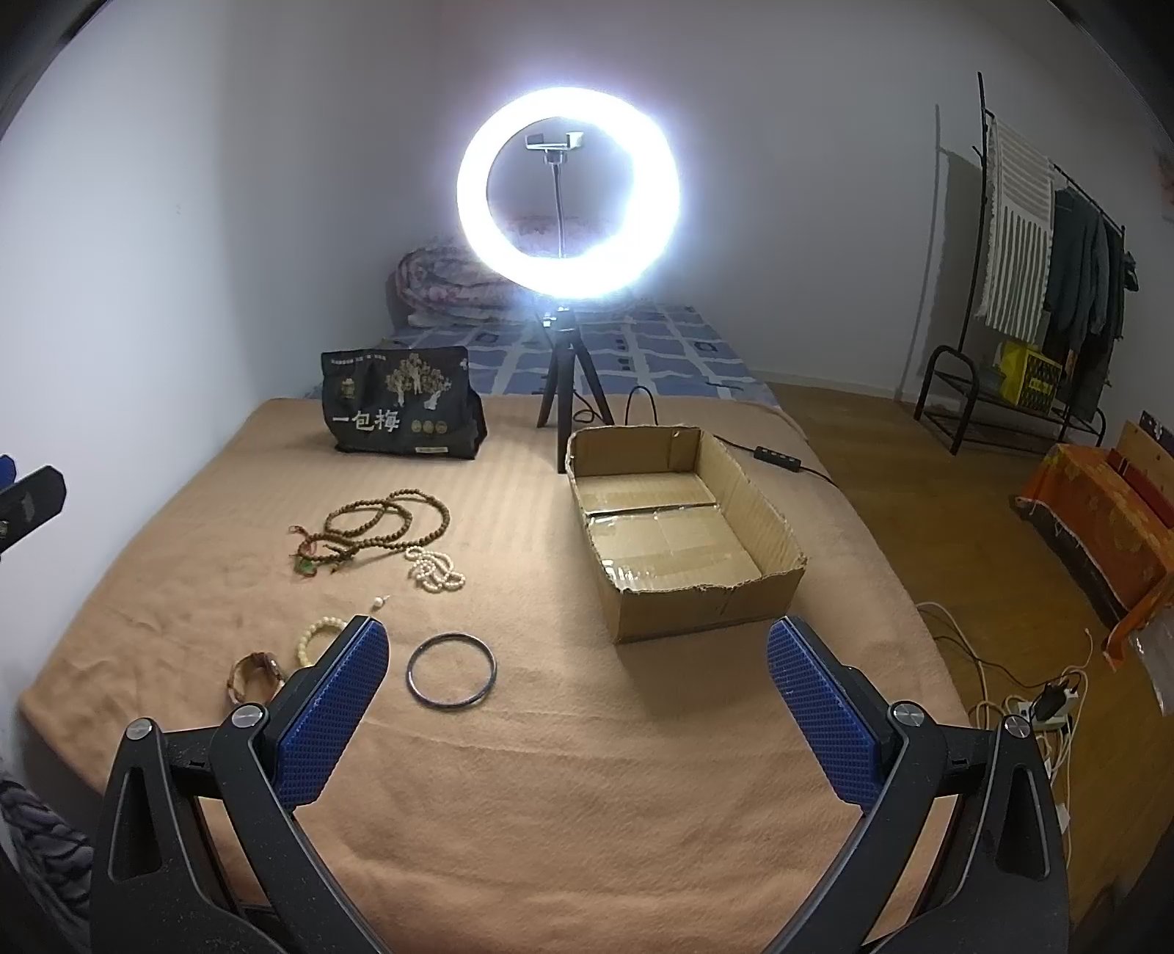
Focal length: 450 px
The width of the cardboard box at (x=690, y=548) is 18.9 centimetres.
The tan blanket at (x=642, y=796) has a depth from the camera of 24.1 centimetres.
